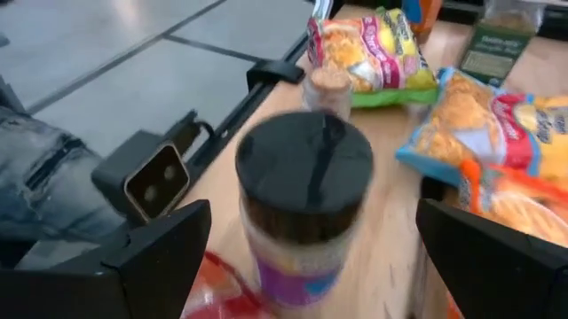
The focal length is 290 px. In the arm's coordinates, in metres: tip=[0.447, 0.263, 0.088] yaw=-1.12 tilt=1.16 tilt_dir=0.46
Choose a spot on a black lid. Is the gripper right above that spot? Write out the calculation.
Black lid: pixel (302, 204)
Going straight down, the gripper lands at: (313, 209)
Gap right in the picture: about -0.005 m
Gap up in the picture: about -0.017 m
Picture right, in the arm's axes = (cos(yaw), sin(yaw)) = (cos(-1.12), sin(-1.12)) = (0.436, -0.900)
Picture up, in the arm's axes = (-sin(yaw), cos(yaw)) = (0.900, 0.436)
Move = gap right * picture right + gap up * picture up = -0.005 * (0.436, -0.900) + (-0.017) * (0.900, 0.436) = (-0.017, -0.003) m
Target = tip + move = (0.447, 0.263) + (-0.017, -0.003) = (0.430, 0.260) m
Distance to move = sqrt((-0.017)^2 + (-0.003)^2) = 0.017 m
Lined up (within 0.02 m)? 0.017 < 0.02, so yes
